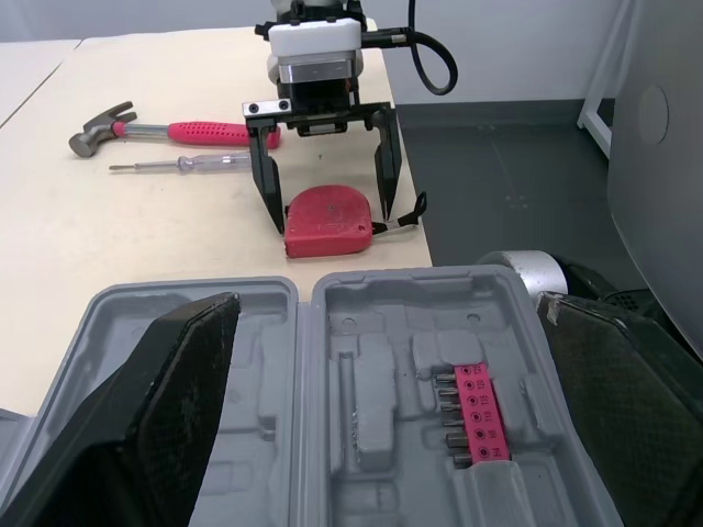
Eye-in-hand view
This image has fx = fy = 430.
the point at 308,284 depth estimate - 275 mm
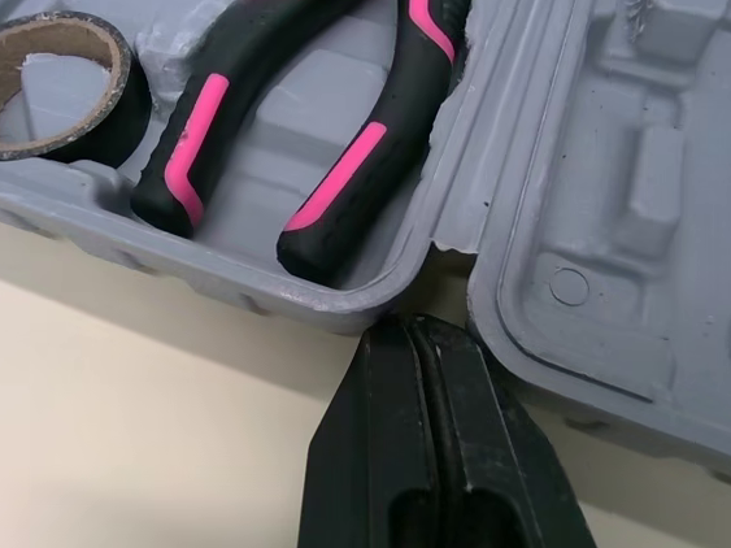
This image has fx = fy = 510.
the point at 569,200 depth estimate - 105 mm
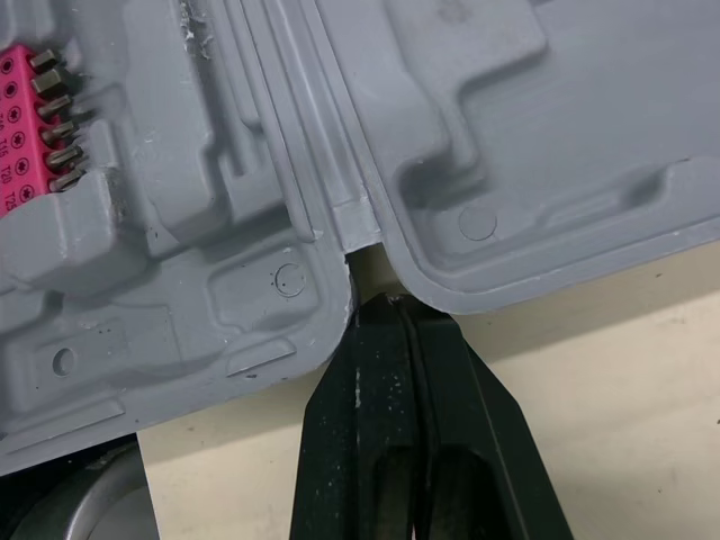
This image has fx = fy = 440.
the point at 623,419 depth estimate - 94 mm
